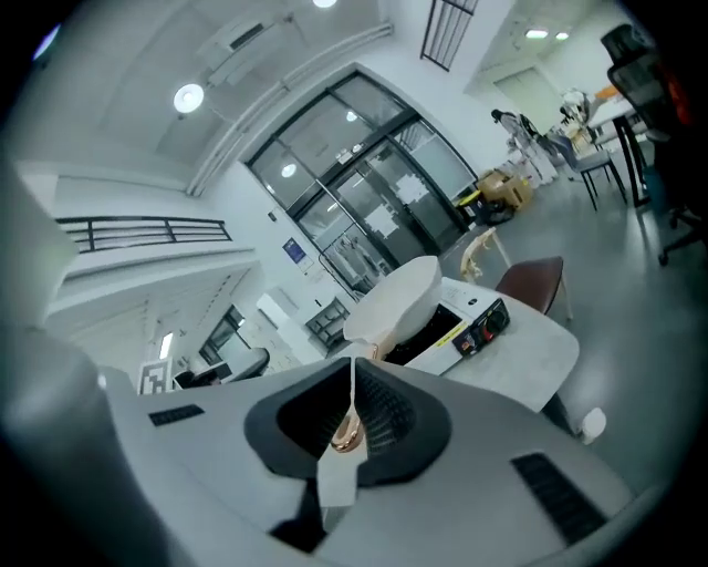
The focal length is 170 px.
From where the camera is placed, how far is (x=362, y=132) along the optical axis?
262.0 centimetres

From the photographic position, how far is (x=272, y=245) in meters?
2.920

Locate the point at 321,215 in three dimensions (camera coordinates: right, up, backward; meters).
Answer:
(-0.642, 1.175, -2.995)

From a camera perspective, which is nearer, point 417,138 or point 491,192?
point 491,192

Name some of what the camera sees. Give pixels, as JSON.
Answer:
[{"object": "pan", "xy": [401, 296]}]

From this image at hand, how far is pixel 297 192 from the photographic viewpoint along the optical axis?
115.87 inches

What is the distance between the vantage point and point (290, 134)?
272.8 cm

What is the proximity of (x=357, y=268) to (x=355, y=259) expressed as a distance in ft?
0.533

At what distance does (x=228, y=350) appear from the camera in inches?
157.01

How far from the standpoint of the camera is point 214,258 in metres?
2.095

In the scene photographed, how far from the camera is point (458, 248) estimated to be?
249.4cm

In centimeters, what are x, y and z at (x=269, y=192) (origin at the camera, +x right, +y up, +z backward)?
(-175.9, 175.5, -298.5)

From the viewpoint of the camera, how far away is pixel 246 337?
313.6cm

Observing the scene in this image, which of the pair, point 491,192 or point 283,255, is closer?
point 491,192

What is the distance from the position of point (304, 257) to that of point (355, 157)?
2.041 meters

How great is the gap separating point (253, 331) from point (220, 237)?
6.523 feet

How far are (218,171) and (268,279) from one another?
8.519 ft

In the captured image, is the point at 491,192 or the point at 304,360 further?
the point at 304,360
